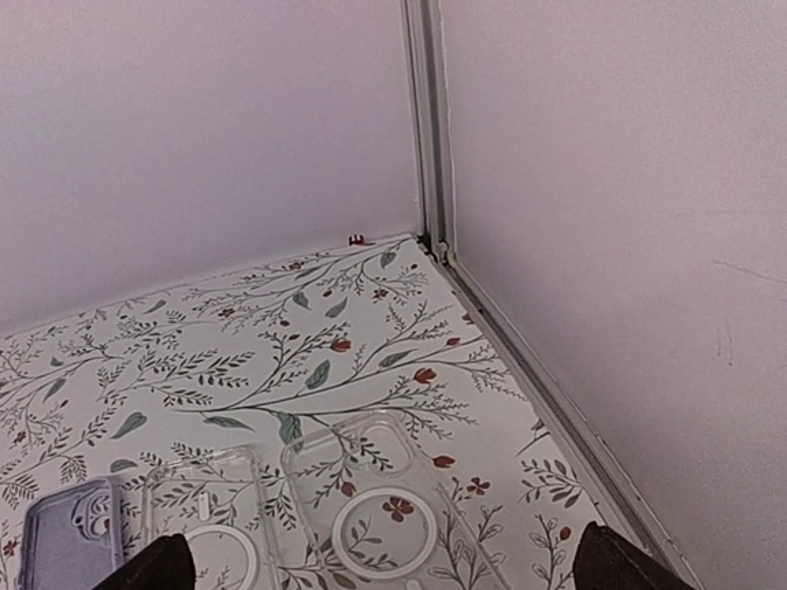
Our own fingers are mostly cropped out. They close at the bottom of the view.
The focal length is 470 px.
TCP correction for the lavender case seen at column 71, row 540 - Left 7.5 in; down 5.1 in.
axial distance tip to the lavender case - 3.4 in.
